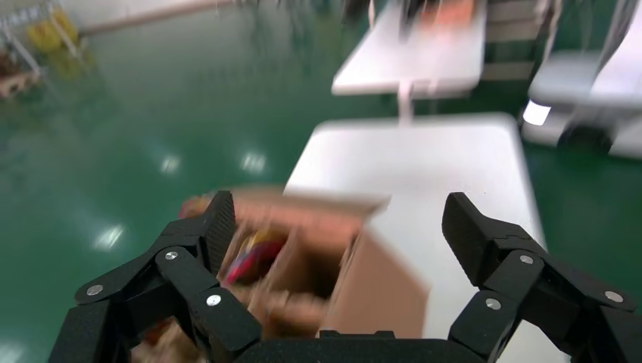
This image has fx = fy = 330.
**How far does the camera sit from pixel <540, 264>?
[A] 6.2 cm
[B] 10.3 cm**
B

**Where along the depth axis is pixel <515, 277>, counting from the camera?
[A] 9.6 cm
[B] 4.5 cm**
A

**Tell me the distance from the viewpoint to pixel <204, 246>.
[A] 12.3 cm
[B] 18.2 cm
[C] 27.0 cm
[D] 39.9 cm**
A

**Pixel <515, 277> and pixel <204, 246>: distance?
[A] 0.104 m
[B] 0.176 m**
A

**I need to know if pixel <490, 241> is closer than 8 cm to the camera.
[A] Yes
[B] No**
B

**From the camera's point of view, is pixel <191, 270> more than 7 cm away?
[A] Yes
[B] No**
A

